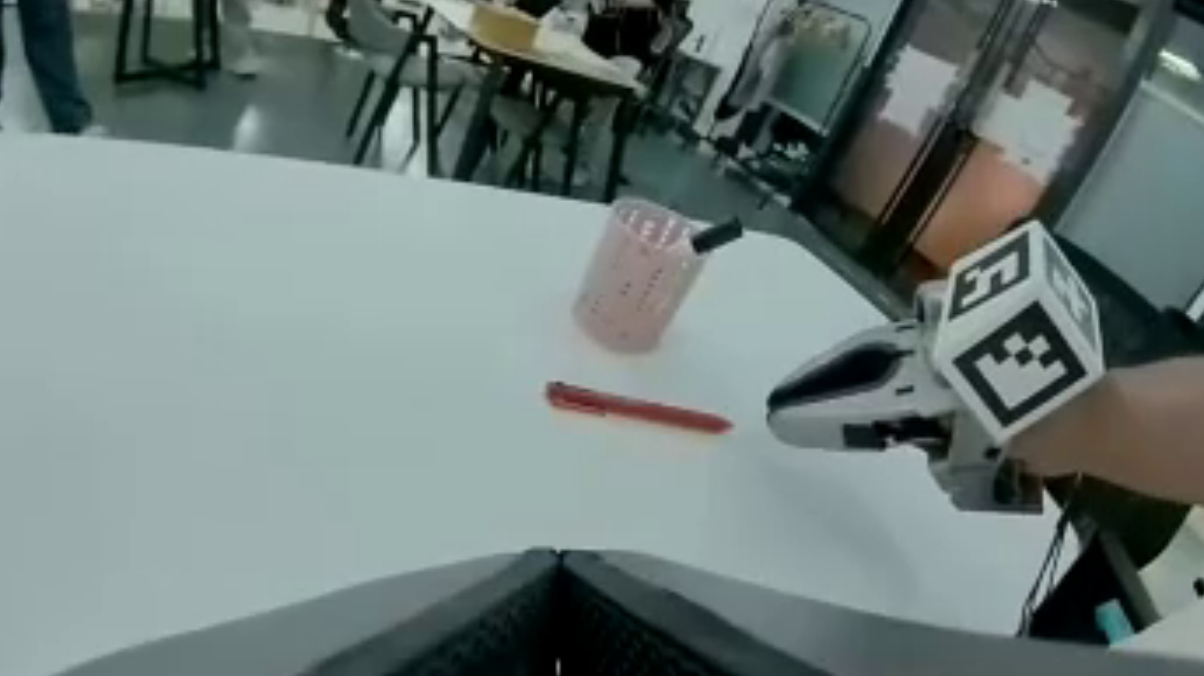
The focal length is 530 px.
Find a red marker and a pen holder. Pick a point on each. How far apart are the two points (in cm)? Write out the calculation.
Red marker: at (568, 397), depth ≈ 36.1 cm
Pen holder: at (638, 278), depth ≈ 39.8 cm
Difference in the image plane ≈ 9.9 cm
Depth difference = 39.8 - 36.1 = 3.7 cm
Total distance = sqrt(difference in the image plane^2 + depth difference^2) = sqrt(9.9^2 + 3.7^2) = 10.6 cm
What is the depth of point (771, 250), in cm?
76.9
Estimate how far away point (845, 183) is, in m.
3.607
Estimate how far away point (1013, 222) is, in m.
2.584
